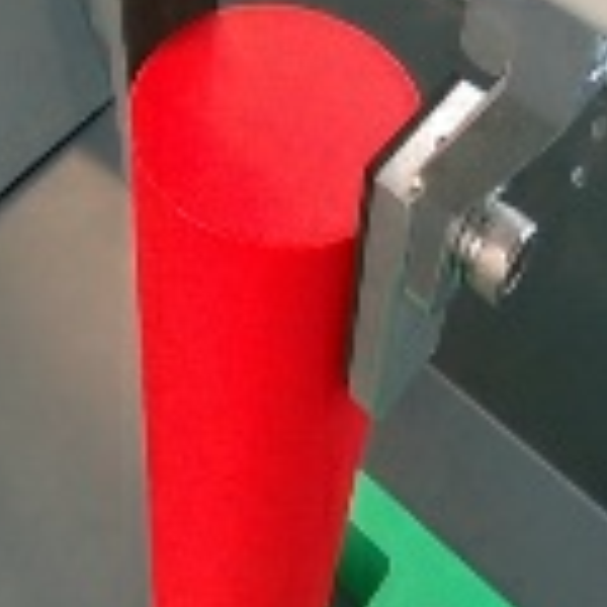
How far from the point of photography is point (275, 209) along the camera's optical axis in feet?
0.409

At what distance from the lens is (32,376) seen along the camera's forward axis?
0.460 m

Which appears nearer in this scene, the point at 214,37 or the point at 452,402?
the point at 214,37

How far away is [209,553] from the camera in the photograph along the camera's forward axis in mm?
167

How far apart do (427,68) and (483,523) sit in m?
0.181

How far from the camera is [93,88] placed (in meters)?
0.583

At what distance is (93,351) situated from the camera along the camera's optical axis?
0.472 m

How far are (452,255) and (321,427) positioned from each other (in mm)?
42

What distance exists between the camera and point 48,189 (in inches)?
21.28

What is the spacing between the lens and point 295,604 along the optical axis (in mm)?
182

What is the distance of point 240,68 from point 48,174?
0.441 meters

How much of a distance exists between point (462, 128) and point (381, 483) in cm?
33.2

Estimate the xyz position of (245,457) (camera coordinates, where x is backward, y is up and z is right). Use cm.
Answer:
(-14.8, -2.2, -1.1)

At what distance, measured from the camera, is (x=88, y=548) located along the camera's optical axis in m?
0.405

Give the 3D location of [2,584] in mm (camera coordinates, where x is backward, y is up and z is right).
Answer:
(-392, -110, -157)

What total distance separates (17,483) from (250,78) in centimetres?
33.6

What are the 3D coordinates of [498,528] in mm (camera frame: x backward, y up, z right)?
(-425, -91, 104)

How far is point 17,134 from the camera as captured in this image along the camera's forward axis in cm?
54.6

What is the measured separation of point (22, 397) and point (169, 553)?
307mm
